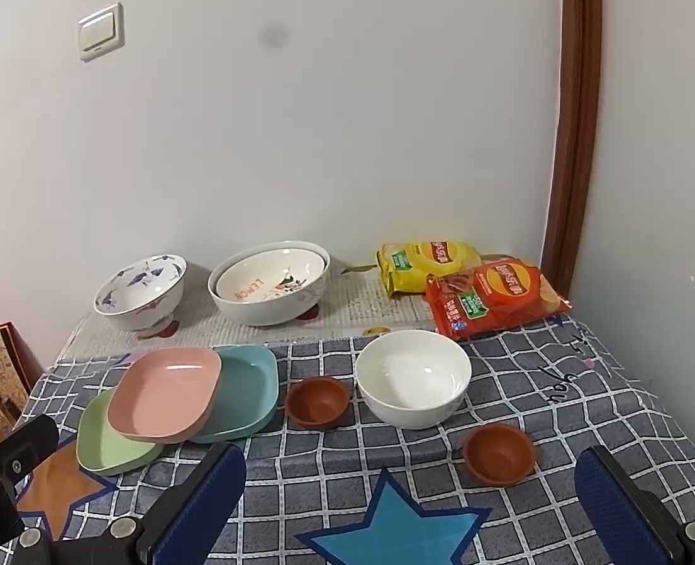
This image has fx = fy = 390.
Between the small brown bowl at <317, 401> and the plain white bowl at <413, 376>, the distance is 114 millimeters.
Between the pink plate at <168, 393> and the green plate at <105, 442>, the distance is 120 millimeters.
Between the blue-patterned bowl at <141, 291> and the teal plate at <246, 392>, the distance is 350 millimeters.
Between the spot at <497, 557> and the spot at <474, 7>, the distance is 743 millimeters.
